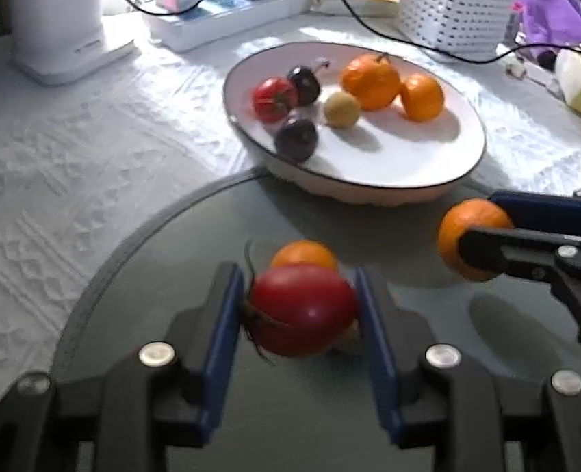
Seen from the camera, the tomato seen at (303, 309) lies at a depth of 10.7 cm.
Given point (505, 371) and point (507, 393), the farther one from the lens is point (505, 371).
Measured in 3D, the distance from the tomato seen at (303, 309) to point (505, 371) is 13.5 cm.
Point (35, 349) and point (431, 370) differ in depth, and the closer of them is point (431, 370).
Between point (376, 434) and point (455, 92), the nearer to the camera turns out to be point (376, 434).
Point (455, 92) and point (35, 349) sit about 31.5 cm from each other.
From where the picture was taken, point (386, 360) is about 8.3 cm away.
